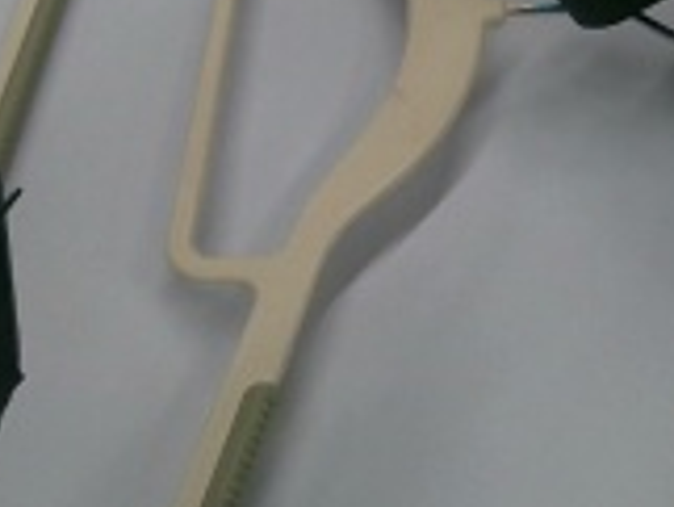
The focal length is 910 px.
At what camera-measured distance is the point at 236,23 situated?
0.249 m

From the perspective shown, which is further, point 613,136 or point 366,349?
point 613,136

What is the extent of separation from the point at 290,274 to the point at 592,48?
109 millimetres

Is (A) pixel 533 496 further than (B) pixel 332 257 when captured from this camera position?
No

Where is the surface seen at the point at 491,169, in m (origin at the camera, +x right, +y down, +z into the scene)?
(0.038, -0.021, 0.224)

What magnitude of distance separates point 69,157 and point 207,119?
0.117 ft

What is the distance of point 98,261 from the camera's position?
0.677 ft

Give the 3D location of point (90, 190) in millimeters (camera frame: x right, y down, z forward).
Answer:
(-60, -15, 217)

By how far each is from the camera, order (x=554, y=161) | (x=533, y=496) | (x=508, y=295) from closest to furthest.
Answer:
1. (x=533, y=496)
2. (x=508, y=295)
3. (x=554, y=161)

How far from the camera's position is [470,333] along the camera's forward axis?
0.658 feet

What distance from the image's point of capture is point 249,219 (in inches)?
8.42

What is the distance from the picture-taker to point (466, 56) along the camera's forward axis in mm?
240

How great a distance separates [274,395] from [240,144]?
0.069 m

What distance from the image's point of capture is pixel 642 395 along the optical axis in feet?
0.636

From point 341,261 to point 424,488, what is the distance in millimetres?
53

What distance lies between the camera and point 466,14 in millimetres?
250

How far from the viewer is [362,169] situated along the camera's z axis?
0.722ft

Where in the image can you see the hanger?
[403,85]
